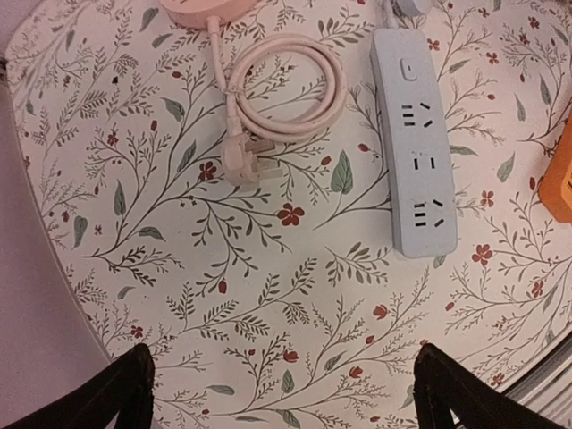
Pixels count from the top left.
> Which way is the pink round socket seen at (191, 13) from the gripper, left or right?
left
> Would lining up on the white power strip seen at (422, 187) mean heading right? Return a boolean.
true
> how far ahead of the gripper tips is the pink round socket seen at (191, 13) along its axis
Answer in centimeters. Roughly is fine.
20 centimeters
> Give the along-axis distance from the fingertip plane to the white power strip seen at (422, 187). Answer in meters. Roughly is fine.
0.12 meters
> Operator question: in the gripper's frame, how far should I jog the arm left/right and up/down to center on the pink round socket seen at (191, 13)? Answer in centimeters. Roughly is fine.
8 centimeters left, then 15 centimeters up
